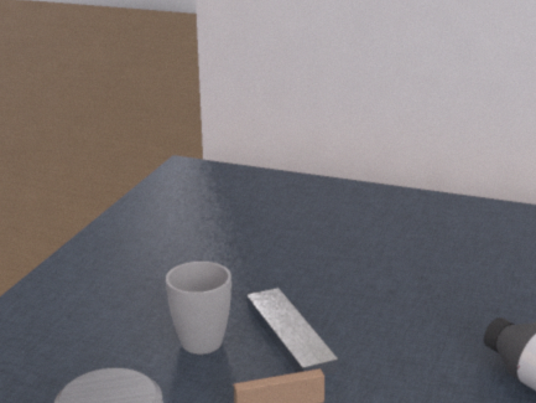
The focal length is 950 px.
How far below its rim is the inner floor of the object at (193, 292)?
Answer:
Approximately 7.0 centimeters
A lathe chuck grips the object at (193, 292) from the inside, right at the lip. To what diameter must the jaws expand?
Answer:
Approximately 5.5 centimeters
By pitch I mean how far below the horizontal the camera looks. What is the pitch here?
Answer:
Approximately 25 degrees
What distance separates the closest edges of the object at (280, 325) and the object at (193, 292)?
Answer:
Approximately 4.0 centimeters
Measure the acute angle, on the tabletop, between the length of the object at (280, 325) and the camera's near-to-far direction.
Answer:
Approximately 22 degrees
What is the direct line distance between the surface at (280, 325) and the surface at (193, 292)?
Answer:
Approximately 8.9 centimeters
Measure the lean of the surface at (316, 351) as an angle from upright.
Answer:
Approximately 90 degrees
